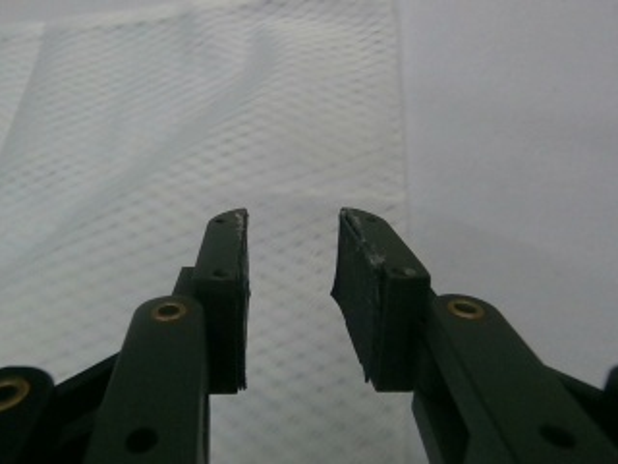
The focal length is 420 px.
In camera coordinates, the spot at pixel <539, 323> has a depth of 14cm.
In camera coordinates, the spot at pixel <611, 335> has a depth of 14cm.
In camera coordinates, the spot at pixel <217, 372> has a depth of 8cm.
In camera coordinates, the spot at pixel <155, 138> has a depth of 19cm.
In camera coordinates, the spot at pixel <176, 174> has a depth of 18cm.
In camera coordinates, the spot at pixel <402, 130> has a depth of 18cm.
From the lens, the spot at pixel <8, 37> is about 25cm away.
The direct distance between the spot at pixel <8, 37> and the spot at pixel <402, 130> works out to 25cm.
